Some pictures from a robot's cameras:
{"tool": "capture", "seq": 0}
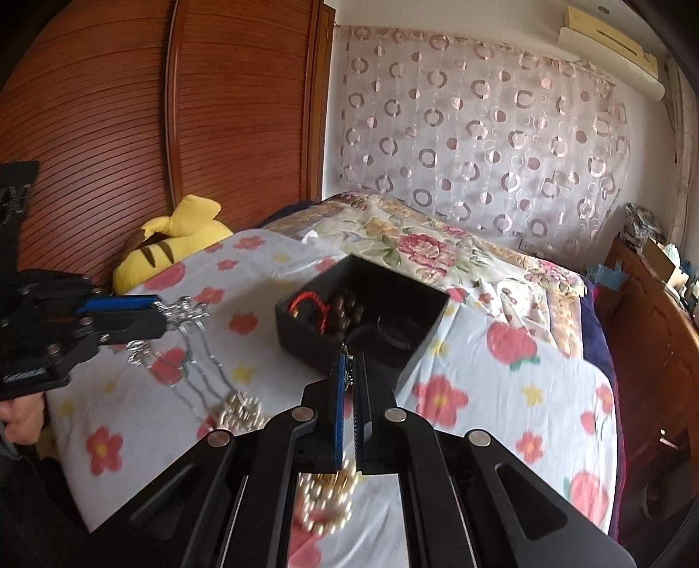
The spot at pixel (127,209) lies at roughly 0.60 m from the camera.
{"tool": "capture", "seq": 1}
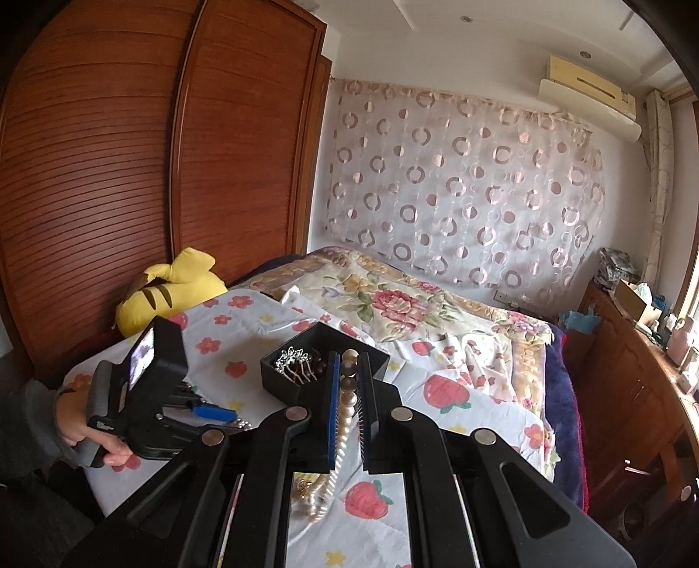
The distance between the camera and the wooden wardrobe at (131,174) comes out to 0.60 m.
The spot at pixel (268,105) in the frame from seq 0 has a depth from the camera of 0.87 m.
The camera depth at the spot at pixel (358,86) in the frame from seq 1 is 1.80 m.
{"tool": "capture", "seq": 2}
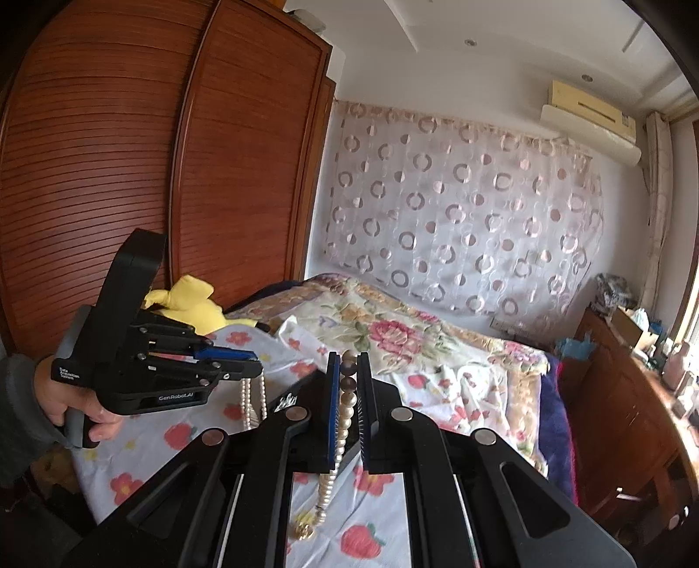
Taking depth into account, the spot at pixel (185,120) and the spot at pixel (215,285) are 0.69 m apart.
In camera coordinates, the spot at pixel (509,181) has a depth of 1.59 m.
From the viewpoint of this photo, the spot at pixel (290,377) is 0.47 m away.
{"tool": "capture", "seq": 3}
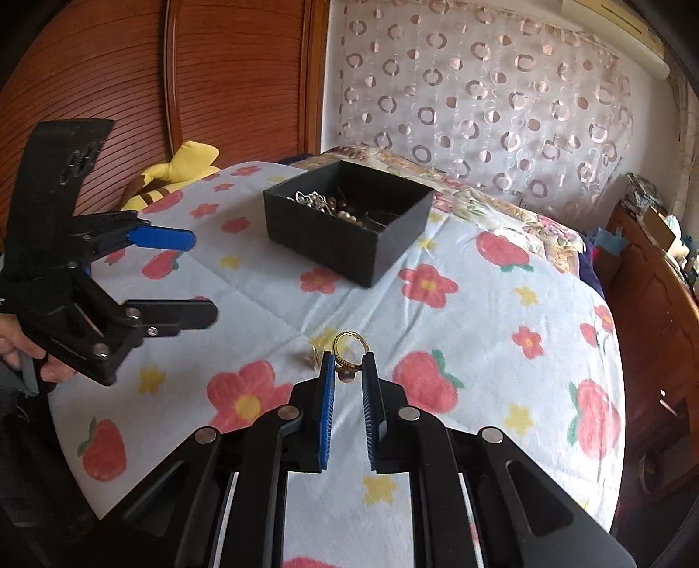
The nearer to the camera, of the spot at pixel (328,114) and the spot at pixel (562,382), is the spot at pixel (562,382).
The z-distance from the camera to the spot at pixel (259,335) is 0.19 m.
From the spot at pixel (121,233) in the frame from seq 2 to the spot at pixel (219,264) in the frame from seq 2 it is 0.47 m.
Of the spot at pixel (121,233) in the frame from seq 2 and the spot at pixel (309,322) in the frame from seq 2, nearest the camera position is the spot at pixel (121,233) in the frame from seq 2.
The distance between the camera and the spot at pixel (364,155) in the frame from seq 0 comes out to 2.00 m.
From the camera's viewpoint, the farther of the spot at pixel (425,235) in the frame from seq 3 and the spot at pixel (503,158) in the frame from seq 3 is the spot at pixel (503,158) in the frame from seq 3.
